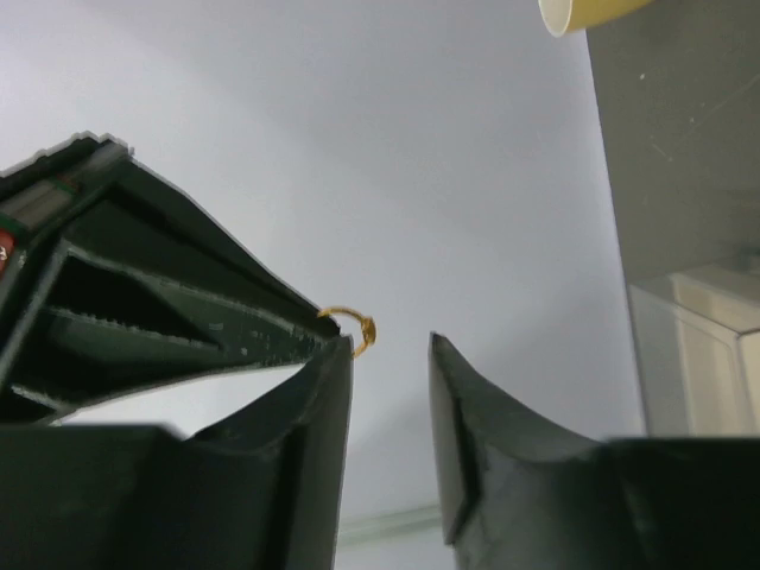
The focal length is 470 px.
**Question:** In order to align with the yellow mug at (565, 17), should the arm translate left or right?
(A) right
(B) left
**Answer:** A

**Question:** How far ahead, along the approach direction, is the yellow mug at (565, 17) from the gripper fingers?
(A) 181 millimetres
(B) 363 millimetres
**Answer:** B

